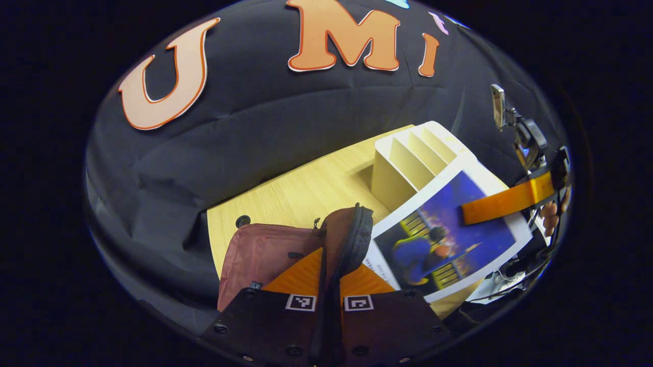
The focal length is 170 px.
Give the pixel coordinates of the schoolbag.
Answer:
(265, 255)

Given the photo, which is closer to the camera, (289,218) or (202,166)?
(202,166)

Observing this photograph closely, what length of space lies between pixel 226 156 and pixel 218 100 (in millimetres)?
186

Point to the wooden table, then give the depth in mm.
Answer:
(296, 193), 555 mm

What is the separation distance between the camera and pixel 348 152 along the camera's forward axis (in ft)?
2.211

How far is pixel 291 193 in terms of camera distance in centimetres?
55.6

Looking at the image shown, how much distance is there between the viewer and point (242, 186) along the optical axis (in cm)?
52.1

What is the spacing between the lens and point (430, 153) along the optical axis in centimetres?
40.9

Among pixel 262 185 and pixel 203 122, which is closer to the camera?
pixel 203 122

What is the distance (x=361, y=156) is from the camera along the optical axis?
0.653 meters

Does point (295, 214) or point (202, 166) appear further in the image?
point (295, 214)

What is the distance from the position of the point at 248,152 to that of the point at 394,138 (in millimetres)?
418

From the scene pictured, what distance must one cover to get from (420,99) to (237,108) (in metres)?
0.738

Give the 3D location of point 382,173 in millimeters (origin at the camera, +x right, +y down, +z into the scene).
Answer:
(151, -45, 415)

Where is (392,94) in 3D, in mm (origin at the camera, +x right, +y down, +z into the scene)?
(253, -406, 488)

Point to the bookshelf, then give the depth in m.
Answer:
[408, 163], 0.414 m

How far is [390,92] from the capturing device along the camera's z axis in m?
0.476

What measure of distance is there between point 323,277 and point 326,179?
1.651 feet

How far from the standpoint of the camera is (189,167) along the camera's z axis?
1.083 feet

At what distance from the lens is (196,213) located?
18.17 inches
